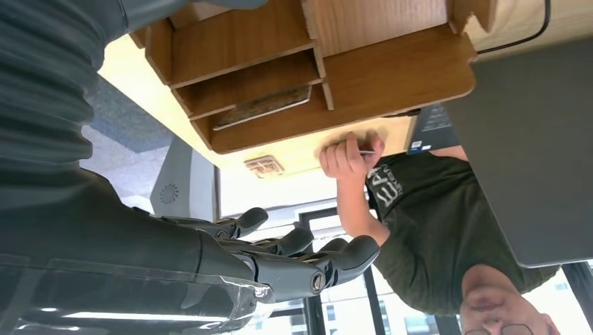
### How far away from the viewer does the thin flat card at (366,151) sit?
approximately 55.0 centimetres

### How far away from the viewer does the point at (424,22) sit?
approximately 21.9 centimetres

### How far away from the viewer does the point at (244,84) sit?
approximately 21.2 centimetres

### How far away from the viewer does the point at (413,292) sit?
approximately 83.0 centimetres

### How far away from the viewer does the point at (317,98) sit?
approximately 22.4 centimetres

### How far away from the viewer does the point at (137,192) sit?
approximately 252.7 centimetres

